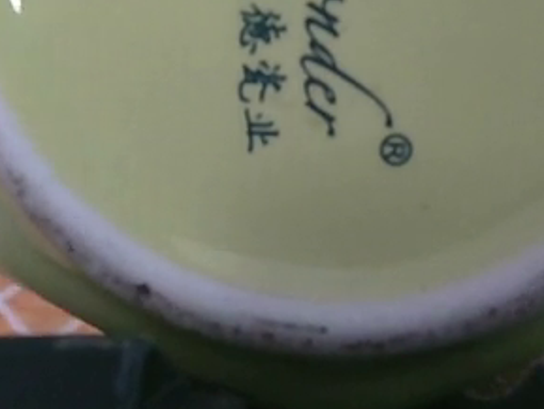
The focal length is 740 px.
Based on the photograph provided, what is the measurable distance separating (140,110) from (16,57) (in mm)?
12

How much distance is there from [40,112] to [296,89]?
0.077 feet

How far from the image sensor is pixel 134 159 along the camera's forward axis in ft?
0.229

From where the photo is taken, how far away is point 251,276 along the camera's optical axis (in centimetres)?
7.0

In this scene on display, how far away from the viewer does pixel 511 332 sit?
0.225 feet

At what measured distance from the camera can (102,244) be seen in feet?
0.226

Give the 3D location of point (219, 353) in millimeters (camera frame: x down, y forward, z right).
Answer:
(14, 72, -5)

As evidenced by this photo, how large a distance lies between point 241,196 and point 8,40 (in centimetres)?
2.5

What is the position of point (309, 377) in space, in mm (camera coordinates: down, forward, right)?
(16, 72, 4)

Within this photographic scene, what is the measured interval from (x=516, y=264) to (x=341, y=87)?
23mm

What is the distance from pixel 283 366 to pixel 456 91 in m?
0.030

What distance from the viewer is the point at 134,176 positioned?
0.230 feet

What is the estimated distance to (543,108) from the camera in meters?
0.066

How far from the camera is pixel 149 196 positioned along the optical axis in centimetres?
7.0

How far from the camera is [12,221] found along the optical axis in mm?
71

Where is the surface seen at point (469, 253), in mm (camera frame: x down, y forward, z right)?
(5, 67, 18)

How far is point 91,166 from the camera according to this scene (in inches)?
2.75
